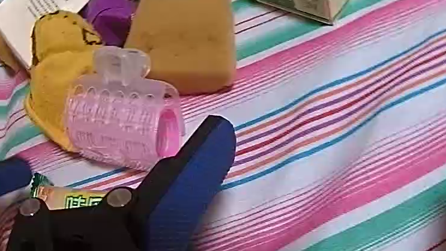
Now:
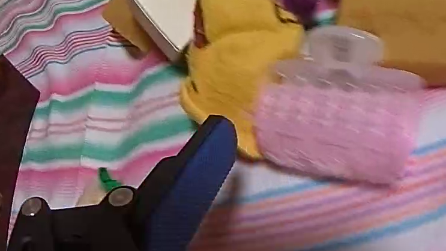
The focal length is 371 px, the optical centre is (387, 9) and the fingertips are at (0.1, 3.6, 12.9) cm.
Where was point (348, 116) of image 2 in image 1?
[119, 116]
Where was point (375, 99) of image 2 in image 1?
[135, 103]
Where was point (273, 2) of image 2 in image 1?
[82, 27]
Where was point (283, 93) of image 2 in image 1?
[82, 100]
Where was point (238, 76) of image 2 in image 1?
[55, 88]
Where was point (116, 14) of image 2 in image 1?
out of view
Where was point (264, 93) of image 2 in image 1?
[71, 101]
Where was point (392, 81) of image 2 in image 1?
[146, 89]
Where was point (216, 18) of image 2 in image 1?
[42, 42]
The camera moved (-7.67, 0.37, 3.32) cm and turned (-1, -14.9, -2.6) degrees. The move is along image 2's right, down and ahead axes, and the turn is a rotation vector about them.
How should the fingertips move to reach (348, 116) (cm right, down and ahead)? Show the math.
In image 1: (119, 116)
Lens distortion: too large to triangulate
Estimated depth ≈ 13.3 cm
Right of the camera ≈ -1.5 cm
Down from the camera ≈ 4.0 cm
From the fingertips = (right, down, depth) - fingertips = (-1.5, 4.0, 13.3) - (0.1, 3.6, 12.9) = (-1.6, 0.4, 0.4) cm
Between the fingers? yes
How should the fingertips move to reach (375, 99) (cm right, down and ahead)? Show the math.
In image 1: (135, 103)
Lens distortion: too large to triangulate
Estimated depth ≈ 13.7 cm
Right of the camera = (x - centre x) × depth / focal length = (375 - 387) × 13.7 / 371 = -0.4 cm
Down from the camera = (y - centre y) × depth / focal length = (99 - 9) × 13.7 / 371 = 3.3 cm
From the fingertips = (right, down, depth) - fingertips = (-0.4, 3.3, 13.7) - (0.1, 3.6, 12.9) = (-0.5, -0.3, 0.8) cm
Between the fingers? maybe
